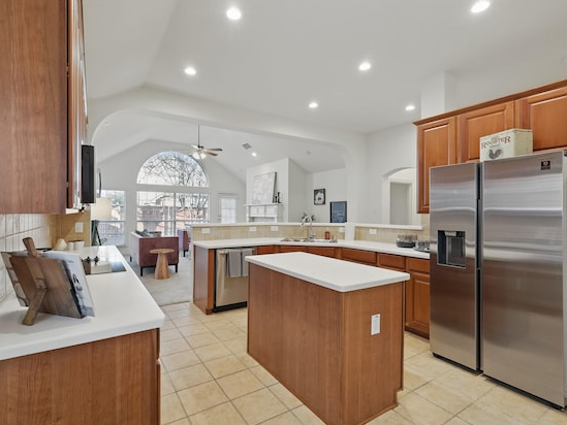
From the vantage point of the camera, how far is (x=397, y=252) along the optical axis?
11.2 feet

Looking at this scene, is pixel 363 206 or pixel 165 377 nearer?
pixel 165 377

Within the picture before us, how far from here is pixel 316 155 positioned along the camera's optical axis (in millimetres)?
8529

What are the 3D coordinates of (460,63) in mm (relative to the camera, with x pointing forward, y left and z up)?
(3409, -1927, 1633)

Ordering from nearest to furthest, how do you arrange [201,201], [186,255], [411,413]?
[411,413], [186,255], [201,201]

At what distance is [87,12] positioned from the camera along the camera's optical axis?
2021 mm

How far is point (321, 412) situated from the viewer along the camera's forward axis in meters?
1.88

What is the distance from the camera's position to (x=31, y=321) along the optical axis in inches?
42.7

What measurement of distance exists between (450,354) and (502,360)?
0.40 metres

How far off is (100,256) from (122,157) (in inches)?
304

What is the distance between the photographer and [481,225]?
2.43 meters

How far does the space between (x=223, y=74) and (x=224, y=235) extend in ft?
7.07

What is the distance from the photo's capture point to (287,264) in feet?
7.54

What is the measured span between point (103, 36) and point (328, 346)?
9.28ft

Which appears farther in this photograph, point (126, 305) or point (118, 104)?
point (118, 104)

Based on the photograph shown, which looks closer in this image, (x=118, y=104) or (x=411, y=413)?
(x=411, y=413)

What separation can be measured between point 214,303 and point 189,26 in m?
3.02

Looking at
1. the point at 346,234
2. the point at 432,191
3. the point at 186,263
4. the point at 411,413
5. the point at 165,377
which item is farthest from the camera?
the point at 186,263

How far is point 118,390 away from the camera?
108cm

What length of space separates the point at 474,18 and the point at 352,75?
136cm

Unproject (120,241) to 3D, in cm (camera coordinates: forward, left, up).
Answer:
(952, 524, -94)

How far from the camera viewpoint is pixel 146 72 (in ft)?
11.2

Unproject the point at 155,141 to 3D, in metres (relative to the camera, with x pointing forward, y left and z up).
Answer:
(9.89, 4.25, 2.35)
